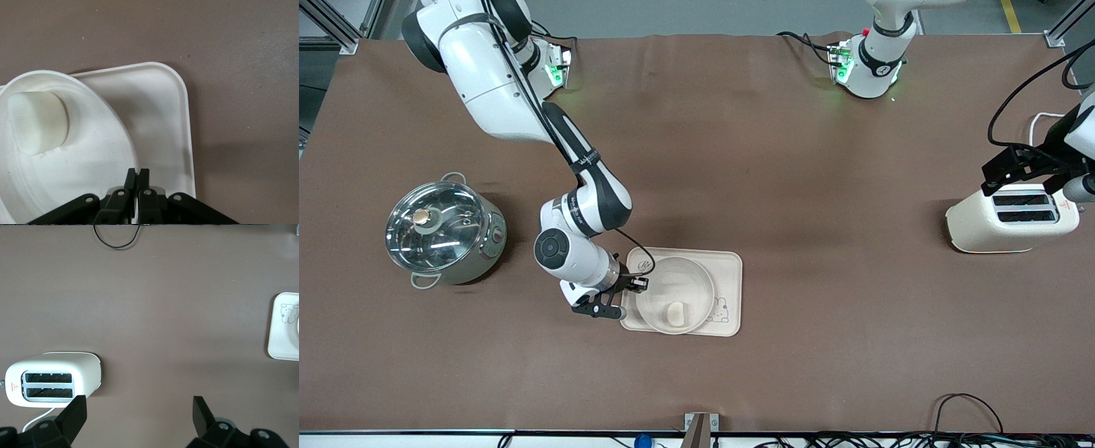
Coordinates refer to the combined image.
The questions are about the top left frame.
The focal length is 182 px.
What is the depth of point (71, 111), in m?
0.213
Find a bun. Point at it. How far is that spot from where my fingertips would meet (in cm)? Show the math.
Where the fingertips would meet: at (138, 178), depth ≈ 16.4 cm
Bun: at (37, 122), depth ≈ 18.7 cm
Ahead = object depth − fingertip depth = 18.7 − 16.4 = 2.3 cm
Right of the fingertips ≈ -10.7 cm
Down from the fingertips ≈ -5.0 cm
Distance = √(ahead² + right² + down²) = √(2.3² + (-10.7)² + (-5.0)²) = 12.0 cm
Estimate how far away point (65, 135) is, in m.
0.218
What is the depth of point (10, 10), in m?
0.214
